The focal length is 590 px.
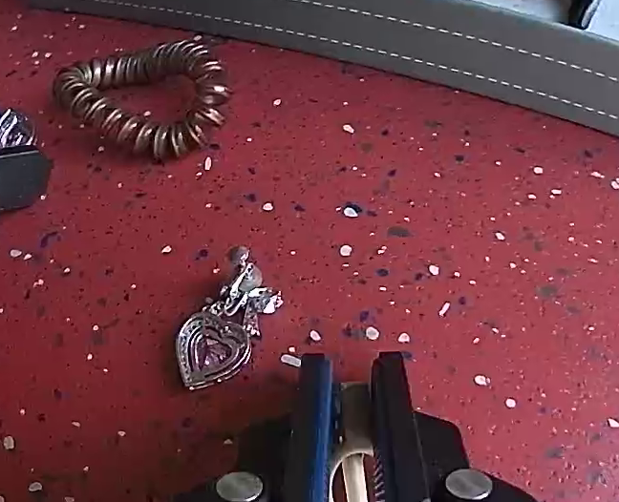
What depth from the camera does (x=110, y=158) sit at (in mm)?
174

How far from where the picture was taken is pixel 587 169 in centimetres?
16.0

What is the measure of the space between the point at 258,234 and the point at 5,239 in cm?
8.0

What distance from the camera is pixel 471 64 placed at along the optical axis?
0.17m

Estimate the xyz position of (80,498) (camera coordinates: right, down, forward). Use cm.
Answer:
(-5.5, 6.0, 12.5)

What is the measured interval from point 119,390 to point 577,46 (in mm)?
150

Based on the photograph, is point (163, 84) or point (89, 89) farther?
point (163, 84)

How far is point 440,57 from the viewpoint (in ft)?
0.55

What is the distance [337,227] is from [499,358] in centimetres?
5.4

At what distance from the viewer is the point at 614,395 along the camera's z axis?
127 millimetres

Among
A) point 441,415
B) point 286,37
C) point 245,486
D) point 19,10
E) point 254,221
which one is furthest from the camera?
point 19,10

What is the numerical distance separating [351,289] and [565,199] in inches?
2.63

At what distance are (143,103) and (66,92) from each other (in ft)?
0.09

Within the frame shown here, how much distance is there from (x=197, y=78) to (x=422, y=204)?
0.07m

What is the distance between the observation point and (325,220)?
0.16 m

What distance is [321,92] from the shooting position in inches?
7.13

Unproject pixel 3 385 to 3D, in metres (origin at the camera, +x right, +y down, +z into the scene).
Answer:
(-0.082, 0.036, 0.140)

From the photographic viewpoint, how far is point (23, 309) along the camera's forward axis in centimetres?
15.1

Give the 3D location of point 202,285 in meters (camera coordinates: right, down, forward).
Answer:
(-0.028, 0.009, 0.151)

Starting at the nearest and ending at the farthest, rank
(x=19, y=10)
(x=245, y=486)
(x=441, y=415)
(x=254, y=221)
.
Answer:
(x=245, y=486) < (x=441, y=415) < (x=254, y=221) < (x=19, y=10)

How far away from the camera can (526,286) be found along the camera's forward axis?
5.65 inches

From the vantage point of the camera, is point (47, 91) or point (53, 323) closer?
point (53, 323)
